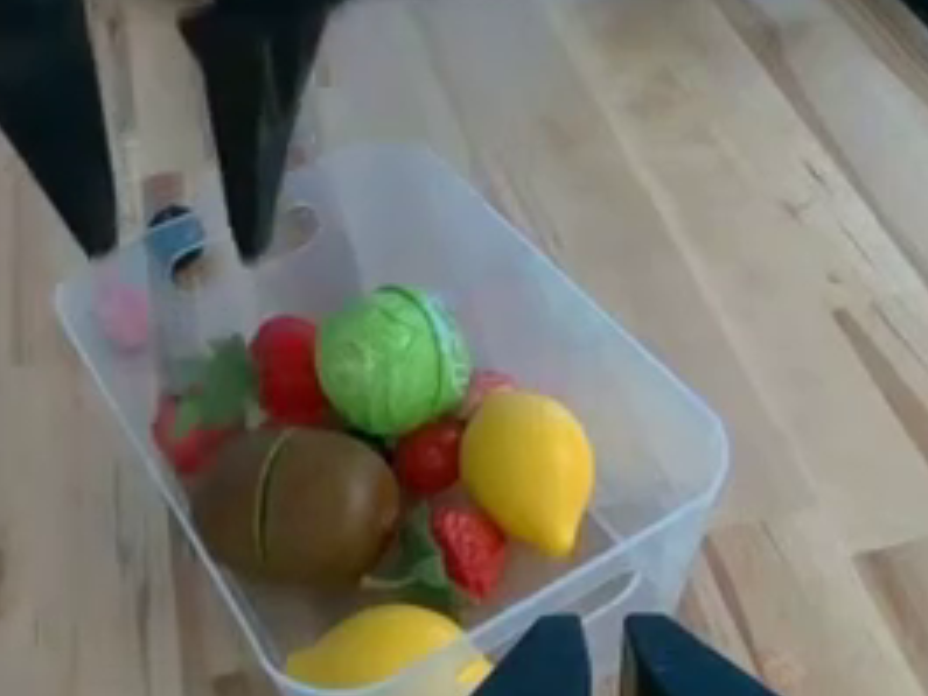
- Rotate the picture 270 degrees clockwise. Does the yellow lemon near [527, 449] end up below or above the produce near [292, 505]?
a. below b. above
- b
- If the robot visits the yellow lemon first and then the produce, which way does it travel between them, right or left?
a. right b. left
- b
